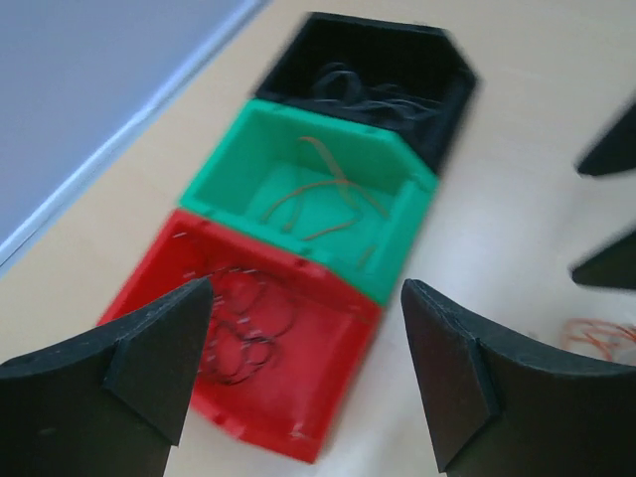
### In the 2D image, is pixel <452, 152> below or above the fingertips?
above

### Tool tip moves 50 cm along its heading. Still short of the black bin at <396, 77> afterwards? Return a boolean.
false

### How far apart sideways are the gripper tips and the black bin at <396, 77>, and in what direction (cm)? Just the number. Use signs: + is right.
+8.5

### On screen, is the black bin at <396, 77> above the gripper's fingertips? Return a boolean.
true

